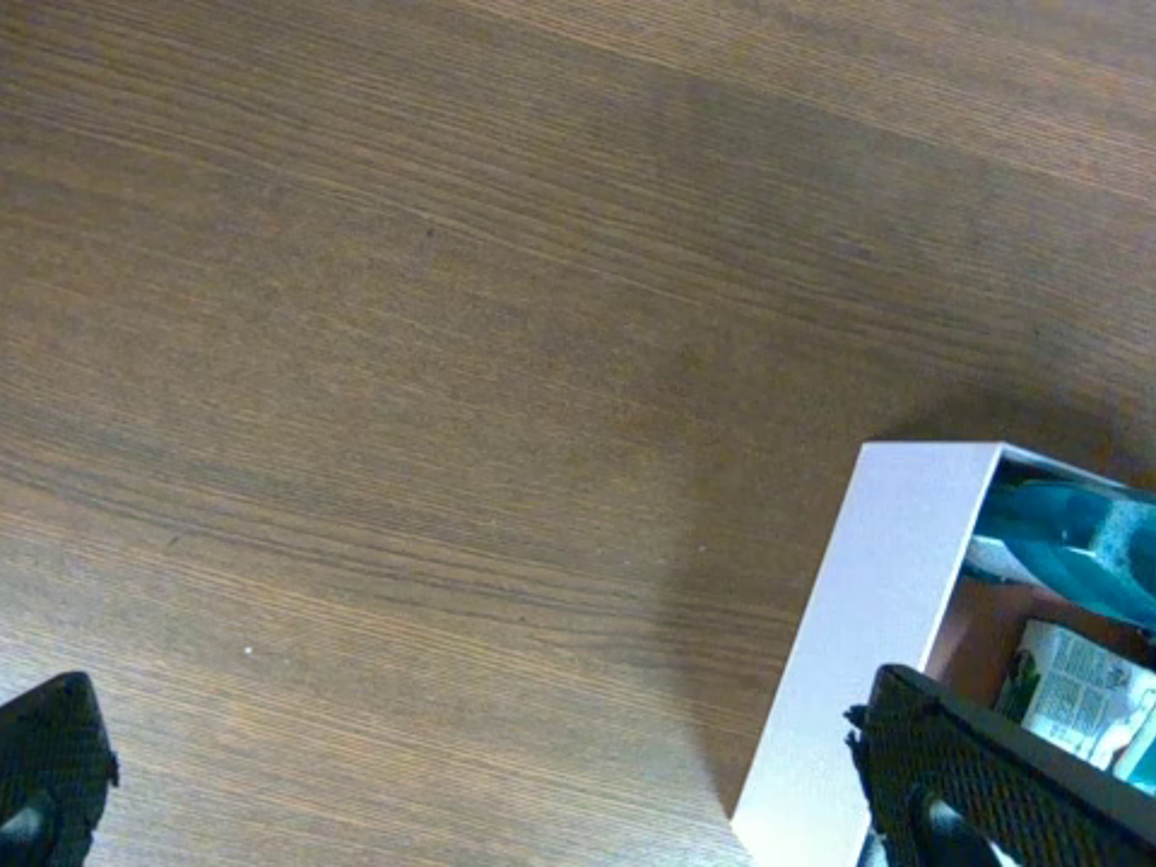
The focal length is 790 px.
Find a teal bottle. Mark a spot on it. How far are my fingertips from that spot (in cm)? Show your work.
Where the fingertips would meet: pixel (483, 711), depth: about 9.5 cm
Teal bottle: pixel (1149, 564), depth: about 22.4 cm
Forward = object depth - fingertip depth = 22.4 - 9.5 = 12.9 cm
Right of the fingertips: about 19.2 cm
Down from the fingertips: about 0.4 cm
Straight-line distance = sqrt(forward^2 + right^2 + down^2) = sqrt(12.9^2 + 19.2^2 + 0.4^2) = 23.1 cm
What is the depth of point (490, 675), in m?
0.36
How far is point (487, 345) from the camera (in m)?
0.36
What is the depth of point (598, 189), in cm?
36.5
